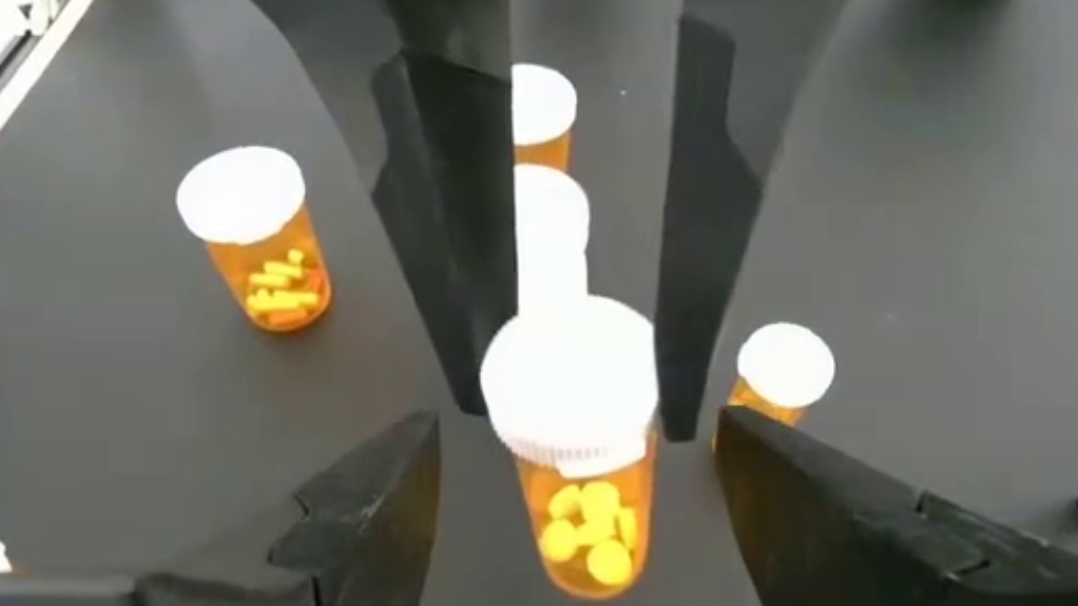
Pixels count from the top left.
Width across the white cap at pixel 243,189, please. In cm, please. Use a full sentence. The physical width of the white cap at pixel 243,189 comes out to 4.4 cm.
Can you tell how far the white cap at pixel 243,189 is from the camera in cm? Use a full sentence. The white cap at pixel 243,189 has a depth from the camera of 25.1 cm.
